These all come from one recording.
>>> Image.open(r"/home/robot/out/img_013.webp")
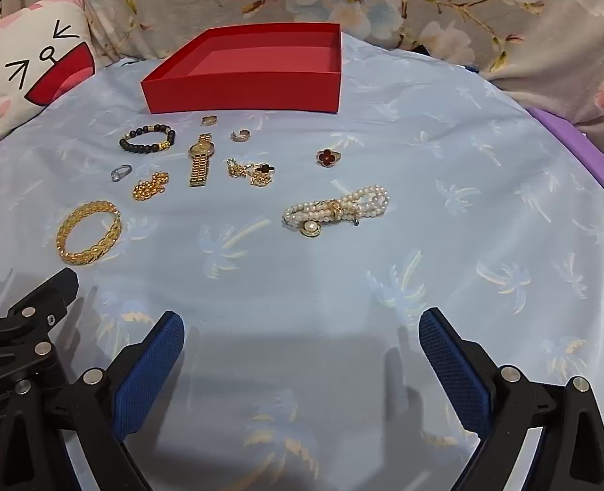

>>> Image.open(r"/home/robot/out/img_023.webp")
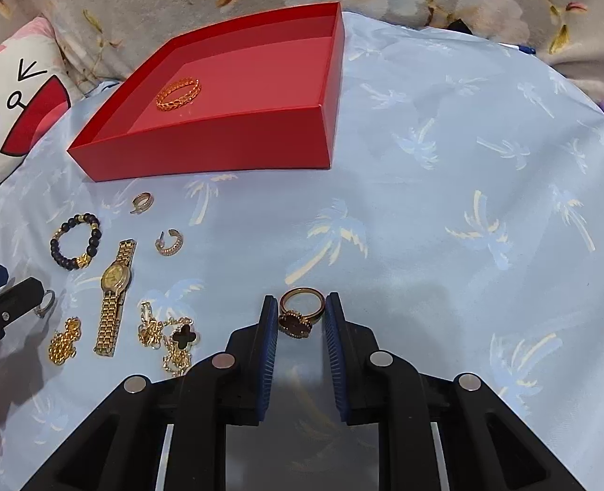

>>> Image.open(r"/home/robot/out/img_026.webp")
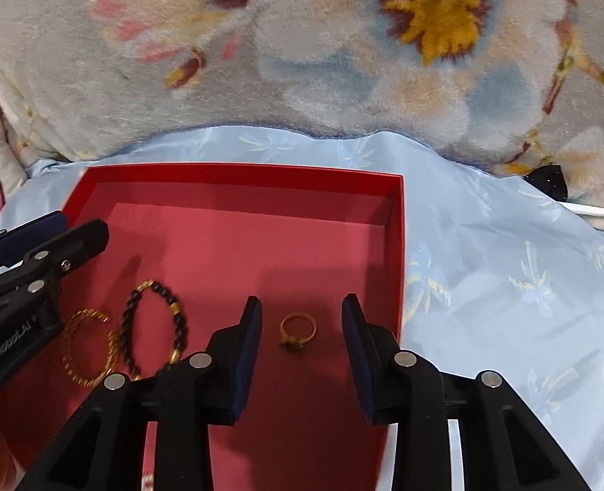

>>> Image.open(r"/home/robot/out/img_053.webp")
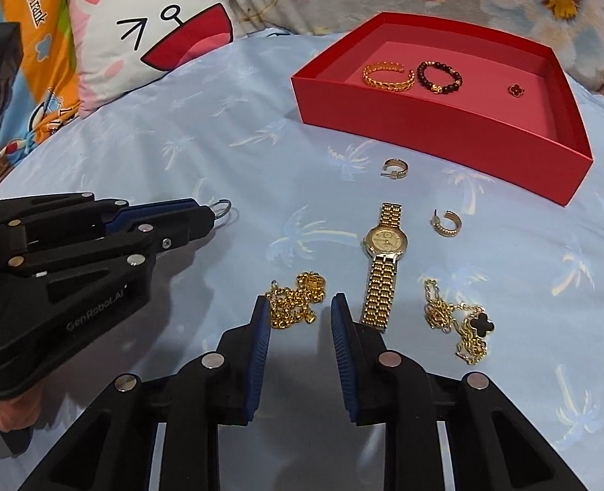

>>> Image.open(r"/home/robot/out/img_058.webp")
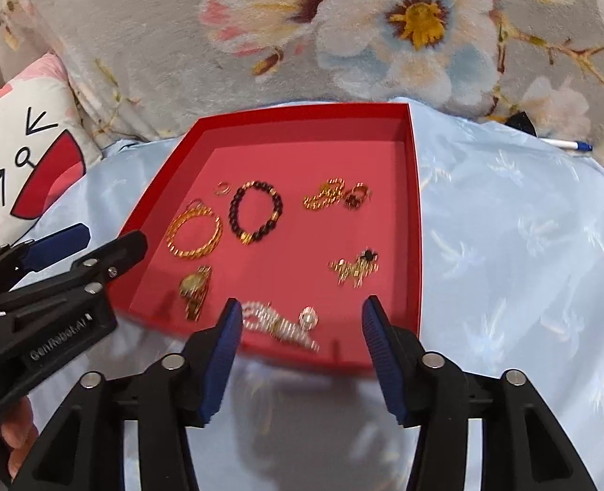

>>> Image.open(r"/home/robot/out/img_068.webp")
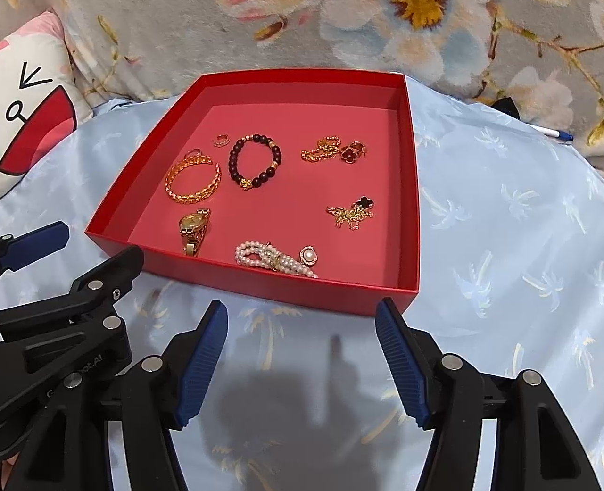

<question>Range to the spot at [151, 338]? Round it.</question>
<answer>about 18 cm</answer>
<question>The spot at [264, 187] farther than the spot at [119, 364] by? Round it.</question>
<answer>about 17 cm</answer>
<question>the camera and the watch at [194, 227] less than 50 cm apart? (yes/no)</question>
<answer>yes</answer>
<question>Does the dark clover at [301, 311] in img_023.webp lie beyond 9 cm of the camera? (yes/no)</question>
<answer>yes</answer>
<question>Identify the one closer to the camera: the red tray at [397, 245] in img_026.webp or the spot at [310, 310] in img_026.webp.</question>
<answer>the red tray at [397, 245] in img_026.webp</answer>
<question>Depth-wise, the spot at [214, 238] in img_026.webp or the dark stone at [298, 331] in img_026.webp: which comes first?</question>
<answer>the dark stone at [298, 331] in img_026.webp</answer>
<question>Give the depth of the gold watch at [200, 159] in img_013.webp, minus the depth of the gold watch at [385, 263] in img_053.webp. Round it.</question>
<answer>9 cm</answer>
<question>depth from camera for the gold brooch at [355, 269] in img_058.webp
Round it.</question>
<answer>about 22 cm</answer>
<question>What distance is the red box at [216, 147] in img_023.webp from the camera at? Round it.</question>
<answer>about 18 cm</answer>
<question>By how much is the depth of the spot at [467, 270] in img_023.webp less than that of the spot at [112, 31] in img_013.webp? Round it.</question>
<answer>32 cm</answer>
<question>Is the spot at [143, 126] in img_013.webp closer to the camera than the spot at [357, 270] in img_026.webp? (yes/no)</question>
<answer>no</answer>
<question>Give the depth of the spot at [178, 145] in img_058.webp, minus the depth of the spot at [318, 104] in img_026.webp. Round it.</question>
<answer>7 cm</answer>
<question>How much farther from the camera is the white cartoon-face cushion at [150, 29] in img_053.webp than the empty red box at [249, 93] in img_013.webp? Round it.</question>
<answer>8 cm</answer>
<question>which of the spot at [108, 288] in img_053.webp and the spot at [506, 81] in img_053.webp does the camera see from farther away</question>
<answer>the spot at [506, 81] in img_053.webp</answer>
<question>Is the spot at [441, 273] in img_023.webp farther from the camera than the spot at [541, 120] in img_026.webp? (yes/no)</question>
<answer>no</answer>
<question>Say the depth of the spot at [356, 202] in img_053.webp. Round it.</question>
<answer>about 18 cm</answer>
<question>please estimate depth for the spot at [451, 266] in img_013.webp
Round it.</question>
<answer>about 17 cm</answer>
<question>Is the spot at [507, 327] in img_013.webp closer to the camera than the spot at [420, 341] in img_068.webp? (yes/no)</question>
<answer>no</answer>
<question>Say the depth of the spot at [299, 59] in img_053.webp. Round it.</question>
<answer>about 35 cm</answer>
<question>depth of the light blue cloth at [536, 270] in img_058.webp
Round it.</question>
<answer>about 18 cm</answer>
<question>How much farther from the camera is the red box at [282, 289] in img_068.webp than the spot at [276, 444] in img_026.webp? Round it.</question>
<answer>4 cm</answer>
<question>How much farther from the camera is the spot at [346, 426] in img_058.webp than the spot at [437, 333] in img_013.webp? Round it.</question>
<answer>6 cm</answer>
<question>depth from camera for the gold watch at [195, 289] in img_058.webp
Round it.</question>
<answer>about 21 cm</answer>
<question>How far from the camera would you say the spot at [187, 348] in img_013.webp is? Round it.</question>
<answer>about 13 cm</answer>
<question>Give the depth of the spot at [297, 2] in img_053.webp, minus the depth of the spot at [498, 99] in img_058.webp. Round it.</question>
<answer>13 cm</answer>
